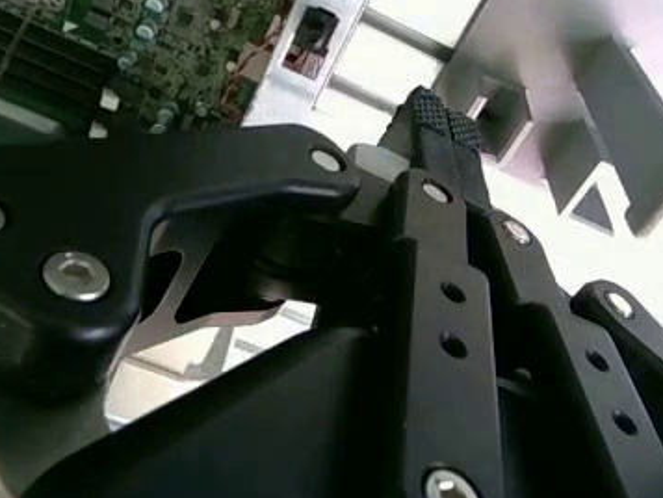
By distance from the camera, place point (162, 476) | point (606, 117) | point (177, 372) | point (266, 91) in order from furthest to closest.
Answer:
point (606, 117) > point (177, 372) > point (266, 91) > point (162, 476)

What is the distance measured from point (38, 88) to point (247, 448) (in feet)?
1.15

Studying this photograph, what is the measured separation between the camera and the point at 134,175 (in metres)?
0.09

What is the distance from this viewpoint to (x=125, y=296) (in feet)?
0.25

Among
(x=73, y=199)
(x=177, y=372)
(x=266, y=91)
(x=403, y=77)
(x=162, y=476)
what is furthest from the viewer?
(x=403, y=77)

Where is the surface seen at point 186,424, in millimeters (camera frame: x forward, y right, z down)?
(69, -13, 16)

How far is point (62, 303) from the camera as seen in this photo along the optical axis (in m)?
0.07

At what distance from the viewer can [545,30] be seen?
350mm

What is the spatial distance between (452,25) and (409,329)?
304 millimetres

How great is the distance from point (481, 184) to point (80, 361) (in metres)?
0.09

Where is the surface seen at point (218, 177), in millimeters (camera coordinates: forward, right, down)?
(98, -15, -10)

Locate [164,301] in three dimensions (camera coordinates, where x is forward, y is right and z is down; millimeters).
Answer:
(99, -22, 7)

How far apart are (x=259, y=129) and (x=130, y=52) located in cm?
27.2

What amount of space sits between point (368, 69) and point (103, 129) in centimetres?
13.7

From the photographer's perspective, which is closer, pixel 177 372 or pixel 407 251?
pixel 407 251

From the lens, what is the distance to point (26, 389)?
73mm

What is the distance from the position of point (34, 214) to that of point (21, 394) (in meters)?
0.02

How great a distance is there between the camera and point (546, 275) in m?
0.12

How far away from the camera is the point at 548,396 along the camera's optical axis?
9.1cm

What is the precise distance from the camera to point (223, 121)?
1.244ft

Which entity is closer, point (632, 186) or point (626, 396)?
point (626, 396)

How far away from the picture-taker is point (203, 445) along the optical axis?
0.221 feet

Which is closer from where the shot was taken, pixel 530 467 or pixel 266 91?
pixel 530 467
